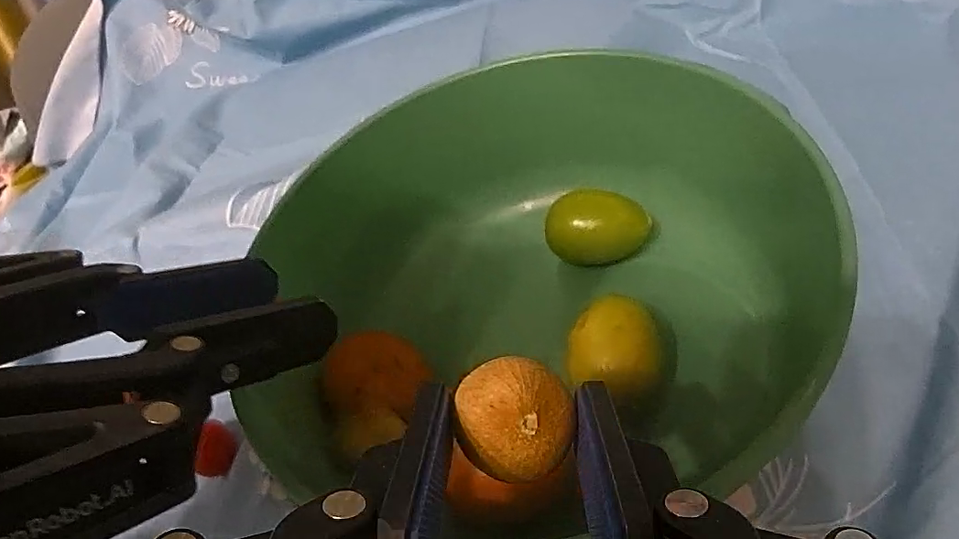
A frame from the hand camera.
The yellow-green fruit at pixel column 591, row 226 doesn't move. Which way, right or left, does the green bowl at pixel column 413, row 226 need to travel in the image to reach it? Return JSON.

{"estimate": "right"}

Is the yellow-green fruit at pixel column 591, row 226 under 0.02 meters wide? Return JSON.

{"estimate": false}

